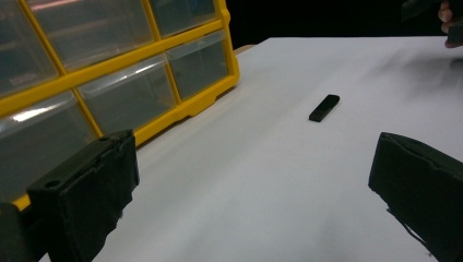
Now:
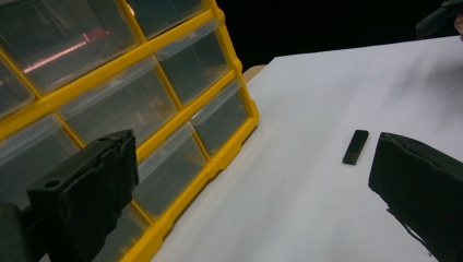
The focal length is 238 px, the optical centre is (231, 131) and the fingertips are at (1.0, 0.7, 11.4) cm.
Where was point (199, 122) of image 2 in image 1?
[175, 57]
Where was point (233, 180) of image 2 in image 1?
[199, 125]
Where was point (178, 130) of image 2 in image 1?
[150, 58]
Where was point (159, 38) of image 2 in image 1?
out of view
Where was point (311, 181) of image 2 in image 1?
[275, 132]
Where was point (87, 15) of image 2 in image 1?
out of view
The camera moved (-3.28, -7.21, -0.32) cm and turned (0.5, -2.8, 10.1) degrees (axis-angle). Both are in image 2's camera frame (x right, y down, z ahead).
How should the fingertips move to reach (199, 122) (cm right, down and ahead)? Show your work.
Same point in image 1: (175, 57)
Lens distortion: small
With the camera's turn undone = (175, 57) rotated by (-0.5, 2.8, -10.1) degrees = (176, 70)
Disparity in y = 70 - 122 = -52 px
Pixels from centre = 70 - 131 = -61 px
Depth = (focal length * move down - pixels from centre * move ahead) / disparity = (238 * (-7.21) - (-61) * (-0.32)) / (-52) = (-1715.98 - 19.52) / (-52) = -1735.5 / (-52) = 33.4 cm
Right of the camera = (x - centre x) * depth / focal length = (199 - 231) * 33.4 / 238 = -4.5 cm
Down from the camera = (y - centre y) * depth / focal length = (122 - 131) * 33.4 / 238 = -1.3 cm
Offset = (right, down, depth) - fingertips = (-4.5, -1.3, 33.4) - (1.0, 0.7, 11.4) = (-5.5, -2.0, 22.0) cm
Is that point where the fingertips would close? no
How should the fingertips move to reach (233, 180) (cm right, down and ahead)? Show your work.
Same point in image 1: (199, 125)
Lens distortion: small
With the camera's turn undone = (199, 125) rotated by (-0.5, 2.8, -10.1) degrees = (210, 132)
Disparity in y = 132 - 180 = -48 px
Pixels from centre = 132 - 131 = 1 px
Depth = (focal length * move down - pixels from centre * move ahead) / disparity = (238 * (-7.21) - 1 * (-0.32)) / (-48) = (-1715.98 - (-0.32)) / (-48) = -1715.66 / (-48) = 35.7 cm
Right of the camera = (x - centre x) * depth / focal length = (233 - 231) * 35.7 / 238 = 0.3 cm
Down from the camera = (y - centre y) * depth / focal length = (180 - 131) * 35.7 / 238 = 7.4 cm
Offset = (right, down, depth) - fingertips = (0.3, 7.4, 35.7) - (1.0, 0.7, 11.4) = (-0.7, 6.7, 24.3) cm
Is that point where the fingertips would close? no
